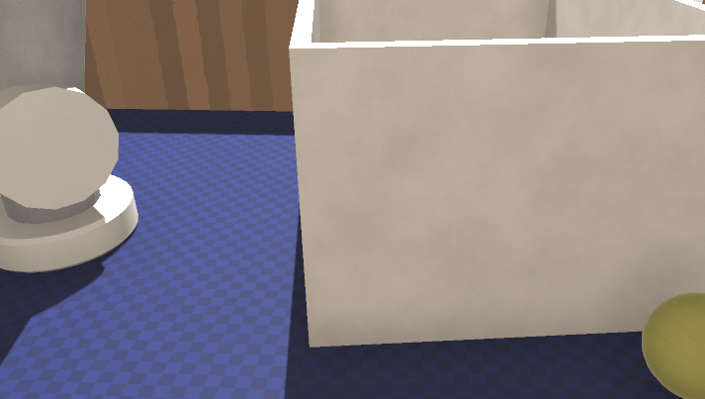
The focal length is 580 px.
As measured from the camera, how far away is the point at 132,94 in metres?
1.045

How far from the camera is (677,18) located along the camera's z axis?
439mm

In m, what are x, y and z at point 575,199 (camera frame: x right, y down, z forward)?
(0.147, 0.000, 0.381)

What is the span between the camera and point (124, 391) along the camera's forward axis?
15.72 inches

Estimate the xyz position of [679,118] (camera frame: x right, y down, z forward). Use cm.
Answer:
(20.2, -5.0, 35.6)

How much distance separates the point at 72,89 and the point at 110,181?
0.435ft

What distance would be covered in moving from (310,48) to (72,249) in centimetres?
31.9

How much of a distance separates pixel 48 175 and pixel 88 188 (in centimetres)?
3.5

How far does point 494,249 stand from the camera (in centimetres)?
39.8

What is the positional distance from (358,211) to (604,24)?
1.140 ft

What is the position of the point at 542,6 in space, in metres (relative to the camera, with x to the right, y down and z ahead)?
(0.230, -0.233, 0.700)

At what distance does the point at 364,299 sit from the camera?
1.356ft

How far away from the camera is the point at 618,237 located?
0.397 m

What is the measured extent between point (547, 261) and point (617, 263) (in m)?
0.051

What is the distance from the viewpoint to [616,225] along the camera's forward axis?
392mm

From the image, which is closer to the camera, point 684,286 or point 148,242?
point 684,286

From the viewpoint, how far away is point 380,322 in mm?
424

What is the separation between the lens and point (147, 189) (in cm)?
65.7

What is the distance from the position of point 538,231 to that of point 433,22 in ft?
1.287
